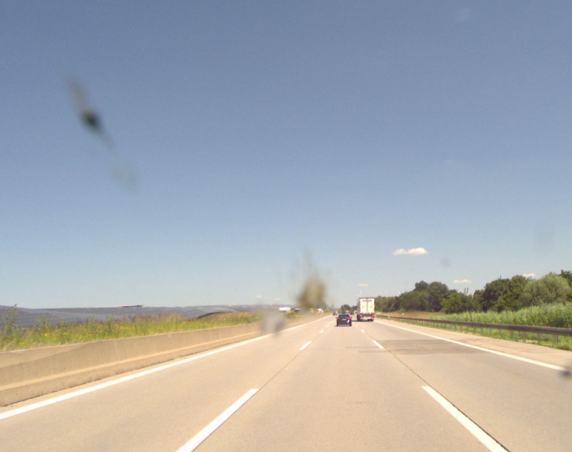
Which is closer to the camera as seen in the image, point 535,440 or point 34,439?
point 535,440

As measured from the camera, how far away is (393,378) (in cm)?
1123

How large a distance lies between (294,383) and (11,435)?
5615 mm

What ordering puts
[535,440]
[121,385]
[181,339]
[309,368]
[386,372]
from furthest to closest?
[181,339] → [309,368] → [386,372] → [121,385] → [535,440]

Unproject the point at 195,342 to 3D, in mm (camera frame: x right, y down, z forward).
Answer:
(-3660, 4791, 21250)

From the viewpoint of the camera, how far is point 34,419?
788 centimetres

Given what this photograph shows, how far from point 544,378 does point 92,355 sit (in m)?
10.6

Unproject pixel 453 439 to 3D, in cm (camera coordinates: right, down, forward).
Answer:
(198, 247, 561)

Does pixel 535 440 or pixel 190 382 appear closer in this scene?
pixel 535 440

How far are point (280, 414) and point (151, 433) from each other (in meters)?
1.89

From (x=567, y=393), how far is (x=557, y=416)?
2188 millimetres

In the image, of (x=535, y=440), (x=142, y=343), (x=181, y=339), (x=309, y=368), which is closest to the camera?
(x=535, y=440)

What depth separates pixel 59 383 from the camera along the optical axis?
11090mm

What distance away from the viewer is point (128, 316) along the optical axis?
19.4m

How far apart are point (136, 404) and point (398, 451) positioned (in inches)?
207

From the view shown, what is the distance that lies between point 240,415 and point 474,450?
3714 mm

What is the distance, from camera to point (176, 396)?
9.51 meters

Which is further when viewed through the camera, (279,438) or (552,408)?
(552,408)

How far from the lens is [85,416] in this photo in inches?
312

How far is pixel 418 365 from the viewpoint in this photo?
1389 cm

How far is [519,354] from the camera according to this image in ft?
55.3

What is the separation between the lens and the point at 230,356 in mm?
18690

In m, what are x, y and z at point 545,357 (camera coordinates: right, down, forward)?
(8.38, 4.12, 15.36)
